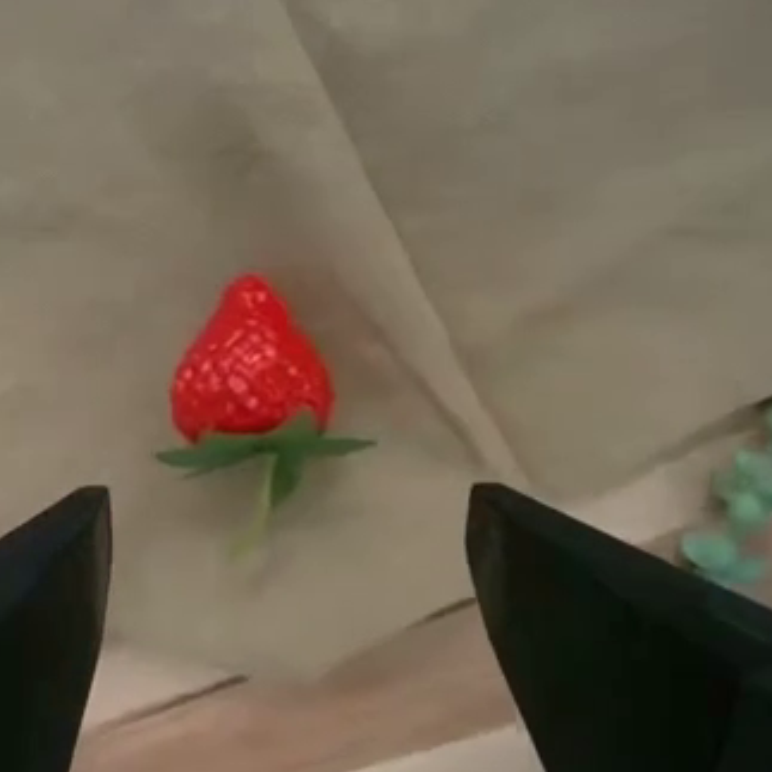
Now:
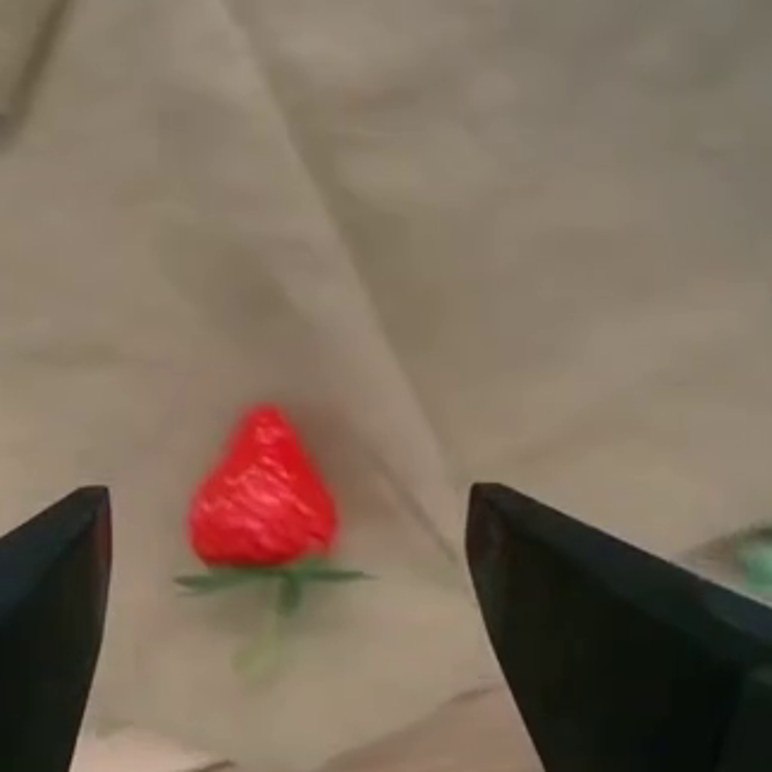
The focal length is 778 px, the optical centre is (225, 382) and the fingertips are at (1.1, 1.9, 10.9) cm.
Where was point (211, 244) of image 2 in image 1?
[184, 95]
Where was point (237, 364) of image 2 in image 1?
[217, 225]
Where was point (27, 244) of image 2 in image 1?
out of view
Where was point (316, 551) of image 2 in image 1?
[309, 418]
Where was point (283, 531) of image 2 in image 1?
[272, 396]
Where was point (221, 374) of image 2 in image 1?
[199, 236]
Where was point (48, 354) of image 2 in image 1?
[12, 219]
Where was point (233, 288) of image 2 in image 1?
[208, 139]
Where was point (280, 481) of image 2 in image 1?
[268, 345]
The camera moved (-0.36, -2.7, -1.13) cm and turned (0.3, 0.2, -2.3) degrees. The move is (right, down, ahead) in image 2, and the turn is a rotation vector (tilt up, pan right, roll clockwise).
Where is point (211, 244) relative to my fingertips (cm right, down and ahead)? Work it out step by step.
Match in image 1: (184, 95)
Lens distortion: small
With the camera's turn undone = (184, 95) rotated by (-0.3, -0.2, 2.3) degrees = (193, 98)
Parallax in y = 98 - 244 = -146 px
Pixels from centre = 98 - 382 = -284 px
Depth = (focal length × move down - pixels from centre × move ahead) / parallax = (778 × (-2.7) - (-284) × (-1.13)) / (-146) = (-2100.6 - 320.92) / (-146) = -2421.52 / (-146) = 16.6 cm
Right of the camera = (x - centre x) × depth / focal length = (211 - 225) × 16.6 / 778 = -0.3 cm
Down from the camera = (y - centre y) × depth / focal length = (244 - 382) × 16.6 / 778 = -2.9 cm
Offset = (right, down, depth) - fingertips = (-0.3, -2.9, 16.6) - (1.1, 1.9, 10.9) = (-1.4, -4.8, 5.7) cm
Is that point where the fingertips would close? no
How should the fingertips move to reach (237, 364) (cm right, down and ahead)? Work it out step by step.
Match in image 1: (217, 225)
Lens distortion: small
With the camera's turn undone = (217, 225) rotated by (-0.3, -0.2, 2.3) degrees = (221, 229)
Parallax in y = 229 - 364 = -135 px
Pixels from centre = 229 - 382 = -153 px
Depth = (focal length × move down - pixels from centre × move ahead) / parallax = (778 × (-2.7) - (-153) × (-1.13)) / (-135) = (-2100.6 - 172.89) / (-135) = -2273.49 / (-135) = 16.8 cm
Right of the camera = (x - centre x) × depth / focal length = (237 - 225) × 16.8 / 778 = 0.3 cm
Down from the camera = (y - centre y) × depth / focal length = (364 - 382) × 16.8 / 778 = -0.4 cm
Offset = (right, down, depth) - fingertips = (0.3, -0.4, 16.8) - (1.1, 1.9, 10.9) = (-0.8, -2.3, 5.9) cm
Is that point where the fingertips would close? no
